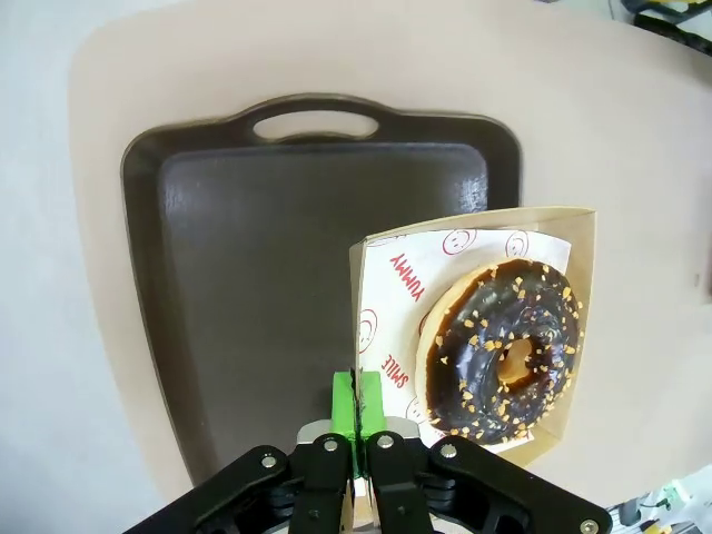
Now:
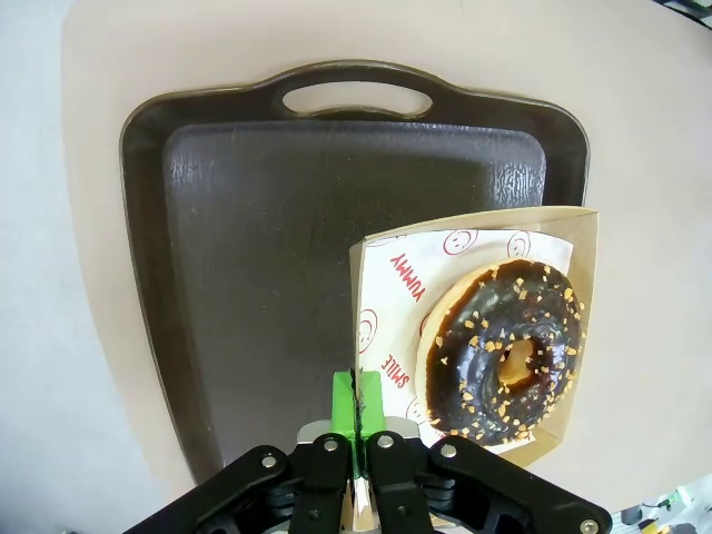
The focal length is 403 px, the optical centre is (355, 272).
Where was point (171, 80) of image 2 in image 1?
[162, 115]
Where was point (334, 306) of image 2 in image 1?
[306, 304]
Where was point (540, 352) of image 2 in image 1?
moved
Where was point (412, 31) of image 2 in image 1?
[361, 63]
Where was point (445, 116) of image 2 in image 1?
[391, 135]
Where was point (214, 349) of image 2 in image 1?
[205, 346]
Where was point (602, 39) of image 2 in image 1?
[537, 53]
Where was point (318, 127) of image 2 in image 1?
[285, 151]
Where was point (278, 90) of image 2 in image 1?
[249, 121]
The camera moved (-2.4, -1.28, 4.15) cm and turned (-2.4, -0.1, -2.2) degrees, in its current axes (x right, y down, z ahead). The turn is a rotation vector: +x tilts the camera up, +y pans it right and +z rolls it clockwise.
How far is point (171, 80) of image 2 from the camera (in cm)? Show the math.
In image 1: (162, 115)
Lens distortion: too large to triangulate
Estimated depth ≈ 22.0 cm
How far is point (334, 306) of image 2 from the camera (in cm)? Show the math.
In image 1: (306, 304)
Lens distortion: small
Corrected for the turn = (306, 304) rotated by (2.4, 0.1, 2.2) degrees = (306, 285)
Shift in x = 306 − 334 = -28 px
Pixels from centre = 306 − 355 = -49 px
Depth = (focal length × move right − pixels from centre × move ahead) / shift = (403 × (-2.4) − (-49) × 4.15) / (-28) = (-967.2 − (-203.35)) / (-28) = -763.85 / (-28) = 27.3 cm
